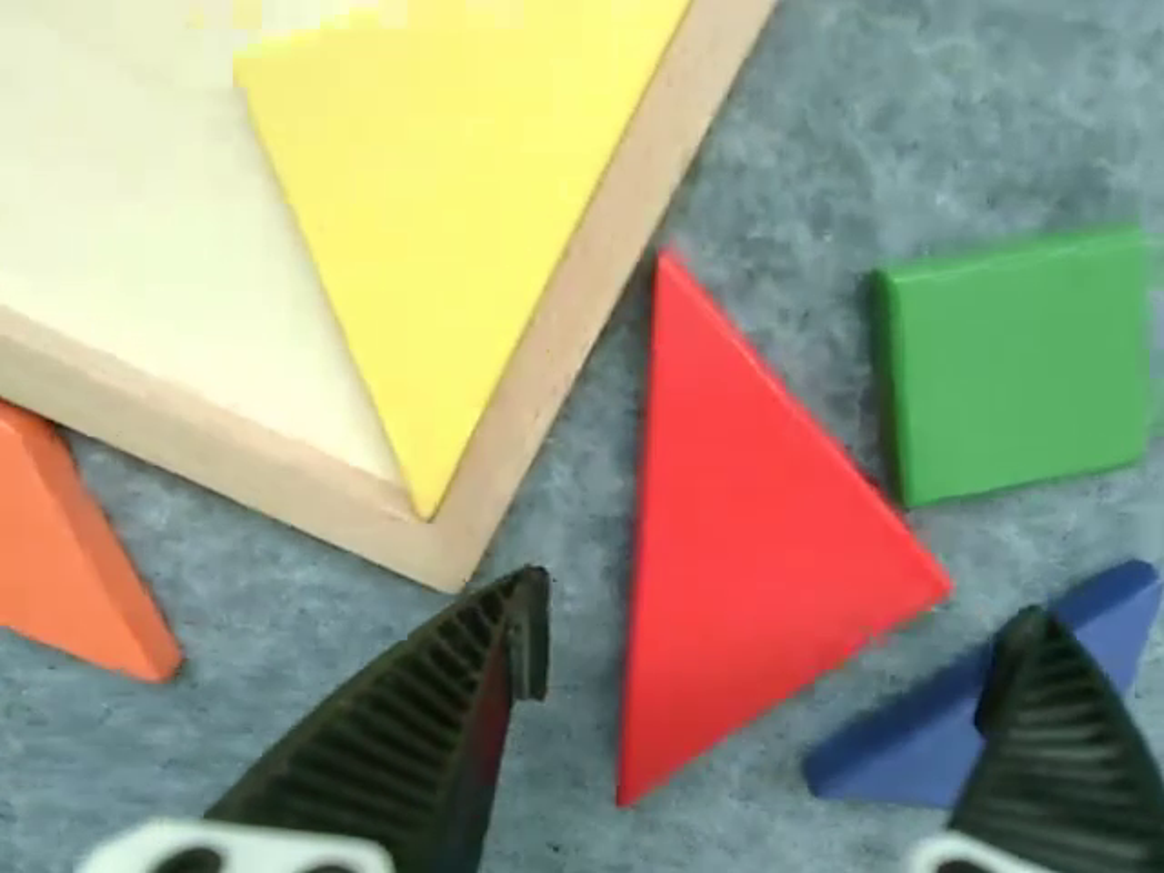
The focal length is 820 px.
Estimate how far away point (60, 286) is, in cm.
11.9
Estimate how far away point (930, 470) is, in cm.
11.6
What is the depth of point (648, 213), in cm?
10.8
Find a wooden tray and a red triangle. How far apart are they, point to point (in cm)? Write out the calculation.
Wooden tray: at (562, 366), depth ≈ 11.5 cm
Red triangle: at (744, 530), depth ≈ 11.8 cm
Offset in the image plane ≈ 3.5 cm
Depth offset = 11.8 - 11.5 = 0.3 cm
Total distance = √(offset in the image plane² + depth offset²) = √(3.5² + 0.3²) = 3.5 cm
